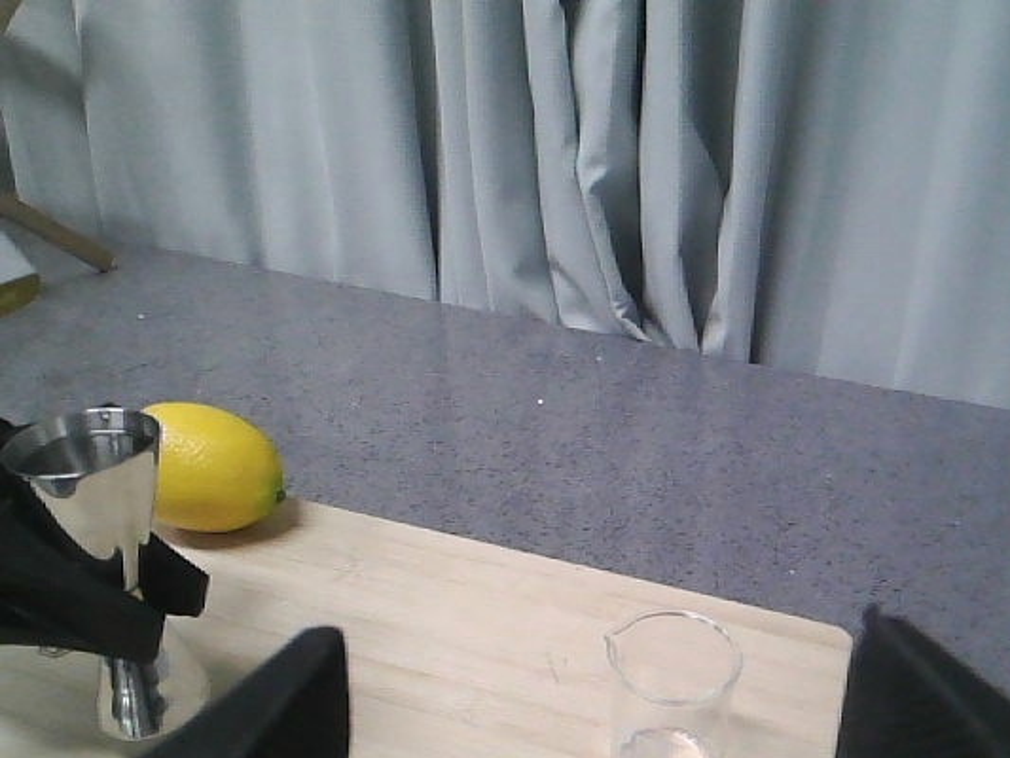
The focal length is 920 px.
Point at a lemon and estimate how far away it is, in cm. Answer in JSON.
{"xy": [220, 465], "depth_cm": 45.4}
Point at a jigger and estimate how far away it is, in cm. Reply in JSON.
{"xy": [82, 465], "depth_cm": 31.8}
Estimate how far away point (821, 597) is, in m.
0.49
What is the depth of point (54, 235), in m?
0.81
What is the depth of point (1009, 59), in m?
0.58
